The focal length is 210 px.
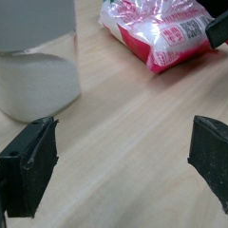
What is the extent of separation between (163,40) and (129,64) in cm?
5.1

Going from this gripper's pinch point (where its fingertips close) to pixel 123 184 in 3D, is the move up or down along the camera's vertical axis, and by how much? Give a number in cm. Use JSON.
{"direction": "down", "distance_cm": 4.0}

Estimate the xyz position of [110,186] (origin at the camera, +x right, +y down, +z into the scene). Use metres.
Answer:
(-0.002, 0.048, 0.136)

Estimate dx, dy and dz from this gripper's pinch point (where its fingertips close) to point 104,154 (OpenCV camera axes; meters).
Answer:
(-0.013, 0.023, 0.042)

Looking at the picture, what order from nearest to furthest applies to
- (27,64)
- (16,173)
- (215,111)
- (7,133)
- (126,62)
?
(16,173)
(27,64)
(7,133)
(215,111)
(126,62)

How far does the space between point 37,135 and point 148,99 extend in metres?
0.146

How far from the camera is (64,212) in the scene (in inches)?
4.82

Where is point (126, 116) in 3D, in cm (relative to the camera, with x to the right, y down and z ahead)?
(1.1, 0.2, 18.8)

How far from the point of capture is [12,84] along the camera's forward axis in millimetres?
147

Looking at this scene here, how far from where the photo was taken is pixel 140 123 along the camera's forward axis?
0.182m

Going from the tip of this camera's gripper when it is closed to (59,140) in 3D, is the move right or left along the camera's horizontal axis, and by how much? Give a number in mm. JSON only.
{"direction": "left", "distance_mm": 50}

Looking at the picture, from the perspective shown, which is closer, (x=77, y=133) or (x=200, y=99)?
(x=77, y=133)

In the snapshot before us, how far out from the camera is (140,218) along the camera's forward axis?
12.2 cm

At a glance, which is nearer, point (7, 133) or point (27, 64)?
point (27, 64)

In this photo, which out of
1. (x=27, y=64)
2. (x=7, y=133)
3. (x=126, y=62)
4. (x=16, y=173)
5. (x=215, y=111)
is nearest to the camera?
(x=16, y=173)

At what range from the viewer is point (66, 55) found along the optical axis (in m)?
0.161

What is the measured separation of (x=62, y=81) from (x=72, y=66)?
0.015 m

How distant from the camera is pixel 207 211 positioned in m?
0.127

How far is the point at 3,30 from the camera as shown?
12.1cm

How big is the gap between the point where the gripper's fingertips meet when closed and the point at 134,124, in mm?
68

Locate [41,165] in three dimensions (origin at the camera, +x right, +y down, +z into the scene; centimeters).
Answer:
(-2.8, 2.0, 7.8)

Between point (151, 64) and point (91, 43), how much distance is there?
0.417ft

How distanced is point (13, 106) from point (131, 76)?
0.432 feet

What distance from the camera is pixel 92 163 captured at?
0.491ft

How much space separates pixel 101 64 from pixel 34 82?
4.92 inches

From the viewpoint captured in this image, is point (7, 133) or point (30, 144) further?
point (7, 133)

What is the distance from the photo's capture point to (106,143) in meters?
0.164
